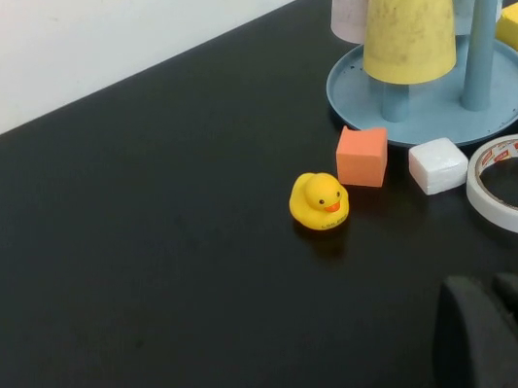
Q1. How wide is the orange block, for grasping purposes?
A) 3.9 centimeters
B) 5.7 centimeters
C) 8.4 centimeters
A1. A) 3.9 centimeters

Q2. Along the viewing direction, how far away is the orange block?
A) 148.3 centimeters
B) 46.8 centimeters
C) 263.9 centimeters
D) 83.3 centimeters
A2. B) 46.8 centimeters

